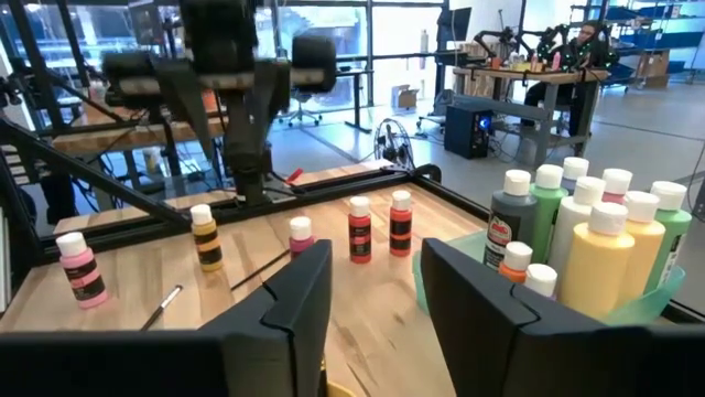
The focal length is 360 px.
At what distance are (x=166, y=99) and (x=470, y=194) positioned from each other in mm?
2713

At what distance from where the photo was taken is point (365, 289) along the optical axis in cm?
48.7

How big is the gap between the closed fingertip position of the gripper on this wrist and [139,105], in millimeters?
298

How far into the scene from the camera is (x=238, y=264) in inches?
21.75

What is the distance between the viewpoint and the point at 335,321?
17.06 inches

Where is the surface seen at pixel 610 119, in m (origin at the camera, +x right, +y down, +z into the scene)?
(3.288, -0.947, 4.462)

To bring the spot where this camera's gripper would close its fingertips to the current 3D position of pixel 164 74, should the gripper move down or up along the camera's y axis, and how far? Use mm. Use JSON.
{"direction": "up", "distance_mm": 111}

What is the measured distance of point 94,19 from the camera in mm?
3555

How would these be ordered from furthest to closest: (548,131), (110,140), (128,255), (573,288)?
(548,131) → (110,140) → (128,255) → (573,288)

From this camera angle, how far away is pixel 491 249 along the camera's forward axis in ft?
1.443

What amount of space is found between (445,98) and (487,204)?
219.0cm

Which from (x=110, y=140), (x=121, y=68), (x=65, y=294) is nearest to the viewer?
(x=121, y=68)

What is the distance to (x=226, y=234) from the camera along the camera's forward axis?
0.639 m

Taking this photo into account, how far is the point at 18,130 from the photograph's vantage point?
1.621 feet

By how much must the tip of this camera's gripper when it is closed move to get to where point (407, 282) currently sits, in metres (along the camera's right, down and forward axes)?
(0.068, 0.104, 0.388)

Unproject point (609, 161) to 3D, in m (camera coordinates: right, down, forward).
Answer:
(2.327, -0.297, 3.173)

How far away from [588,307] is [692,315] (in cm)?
16.0

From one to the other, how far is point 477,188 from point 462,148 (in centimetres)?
82.0

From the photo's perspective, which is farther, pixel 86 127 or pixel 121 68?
pixel 86 127

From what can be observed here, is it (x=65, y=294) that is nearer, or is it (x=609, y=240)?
(x=609, y=240)

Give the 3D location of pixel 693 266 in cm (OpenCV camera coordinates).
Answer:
(185.9, 38.8, 191.6)

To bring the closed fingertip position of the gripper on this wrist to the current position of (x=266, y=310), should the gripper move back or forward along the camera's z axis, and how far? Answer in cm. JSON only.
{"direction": "back", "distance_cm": 4.6}

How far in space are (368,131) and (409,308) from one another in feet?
14.067

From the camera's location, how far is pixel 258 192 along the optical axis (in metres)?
0.706

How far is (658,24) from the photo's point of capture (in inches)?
183.72

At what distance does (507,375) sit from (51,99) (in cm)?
182.5

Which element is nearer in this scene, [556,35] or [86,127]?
[86,127]
